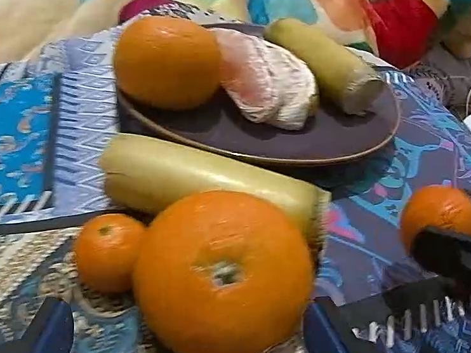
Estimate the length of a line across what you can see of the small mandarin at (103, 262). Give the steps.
True span ~ 3.3 cm
Endpoints: (96, 292), (116, 214)
Span in pixels = sqrt((116 - 96)**2 + (292 - 214)**2) = 81 px
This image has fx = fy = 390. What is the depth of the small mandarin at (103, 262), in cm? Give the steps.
Distance = focal length * true span / span in pixels = 390 * 3.3 / 81 = 15.9 cm
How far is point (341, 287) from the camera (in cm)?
16.5
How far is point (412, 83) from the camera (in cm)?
30.3
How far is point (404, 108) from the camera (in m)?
0.274
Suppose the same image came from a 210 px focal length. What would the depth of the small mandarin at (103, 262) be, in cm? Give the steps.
Distance = focal length * true span / span in pixels = 210 * 3.3 / 81 = 8.6 cm
